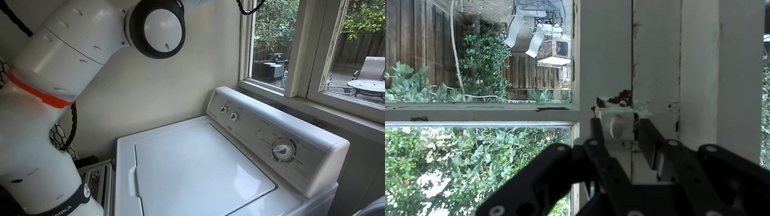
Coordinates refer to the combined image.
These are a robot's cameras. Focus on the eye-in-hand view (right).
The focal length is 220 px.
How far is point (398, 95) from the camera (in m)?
2.54
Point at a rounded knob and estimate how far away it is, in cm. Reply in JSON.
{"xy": [616, 124], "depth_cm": 17.6}
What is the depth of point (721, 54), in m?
0.15
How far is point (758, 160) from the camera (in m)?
0.16
